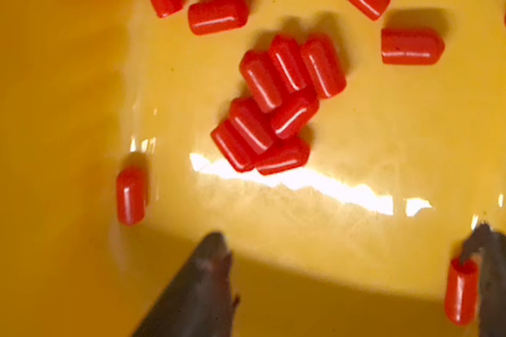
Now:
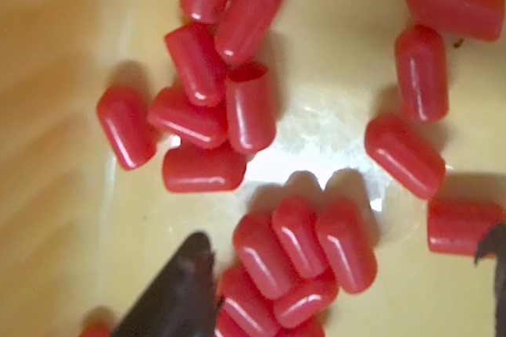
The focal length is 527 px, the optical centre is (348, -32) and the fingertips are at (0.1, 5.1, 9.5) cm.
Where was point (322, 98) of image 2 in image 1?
out of view
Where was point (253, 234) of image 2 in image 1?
[252, 62]
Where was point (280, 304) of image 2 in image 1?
[275, 118]
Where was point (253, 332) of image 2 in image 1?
[256, 147]
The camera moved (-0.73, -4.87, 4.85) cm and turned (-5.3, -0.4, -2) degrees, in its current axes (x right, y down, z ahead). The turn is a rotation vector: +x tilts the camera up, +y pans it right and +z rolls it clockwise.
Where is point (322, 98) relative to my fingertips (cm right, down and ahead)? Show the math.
In image 1: out of view, so can't triangulate
Depth by eye ≈ 12.4 cm
Right of the camera ≈ -0.6 cm
Down from the camera ≈ 2.9 cm
From the fingertips = (right, down, depth) - fingertips = (-0.6, 2.9, 12.4) - (0.1, 5.1, 9.5) = (-0.7, -2.2, 2.9) cm
Between the fingers? no
